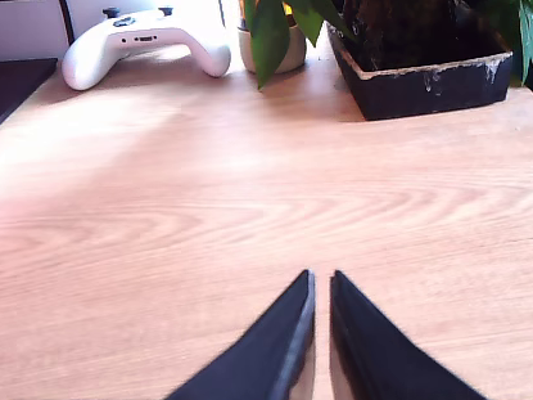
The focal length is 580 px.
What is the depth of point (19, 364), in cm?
28.0
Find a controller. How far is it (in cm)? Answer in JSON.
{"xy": [117, 39], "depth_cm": 55.5}
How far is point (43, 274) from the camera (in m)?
0.333
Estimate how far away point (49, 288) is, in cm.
32.3
